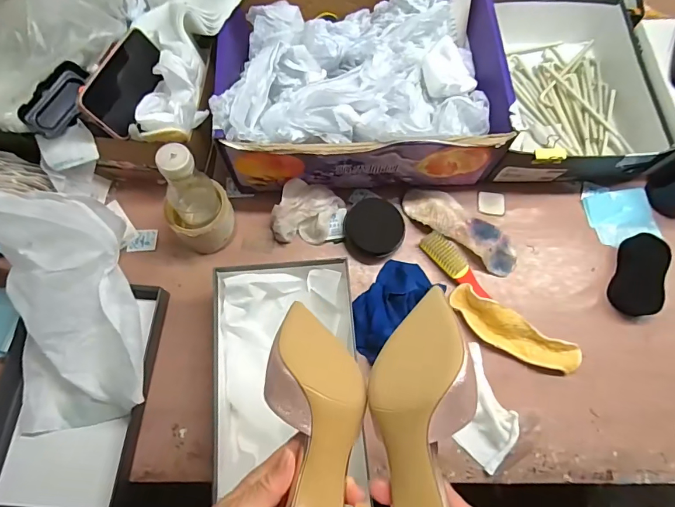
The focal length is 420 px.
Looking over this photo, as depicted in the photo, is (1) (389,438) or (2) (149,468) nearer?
(1) (389,438)

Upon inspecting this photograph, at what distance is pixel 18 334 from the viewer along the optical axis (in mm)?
560

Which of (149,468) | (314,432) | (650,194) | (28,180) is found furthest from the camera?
(650,194)

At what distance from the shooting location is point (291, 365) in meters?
0.325

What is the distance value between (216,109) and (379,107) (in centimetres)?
21.4

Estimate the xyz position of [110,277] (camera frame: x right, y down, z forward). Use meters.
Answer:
(-0.312, 0.033, 0.574)

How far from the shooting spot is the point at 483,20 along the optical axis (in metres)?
0.632

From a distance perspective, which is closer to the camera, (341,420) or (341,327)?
(341,420)

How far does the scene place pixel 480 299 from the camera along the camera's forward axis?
0.604 meters

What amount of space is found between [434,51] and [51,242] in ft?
1.931

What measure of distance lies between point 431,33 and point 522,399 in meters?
0.548

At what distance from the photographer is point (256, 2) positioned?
0.630 m

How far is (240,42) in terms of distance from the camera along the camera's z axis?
24.95 inches

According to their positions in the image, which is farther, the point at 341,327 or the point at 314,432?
the point at 341,327

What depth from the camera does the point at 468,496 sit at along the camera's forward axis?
115.5 cm

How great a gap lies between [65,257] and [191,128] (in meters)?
0.231

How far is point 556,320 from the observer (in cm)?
61.9

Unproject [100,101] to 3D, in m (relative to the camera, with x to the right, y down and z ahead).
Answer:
(-0.345, -0.221, 0.609)

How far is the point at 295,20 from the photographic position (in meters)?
0.649

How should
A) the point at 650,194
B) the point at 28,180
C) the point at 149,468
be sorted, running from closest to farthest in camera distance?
the point at 149,468
the point at 28,180
the point at 650,194

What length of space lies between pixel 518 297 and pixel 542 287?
42 millimetres

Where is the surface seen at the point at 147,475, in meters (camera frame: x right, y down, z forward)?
(-0.248, 0.290, 0.545)

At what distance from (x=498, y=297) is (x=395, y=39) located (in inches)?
16.21
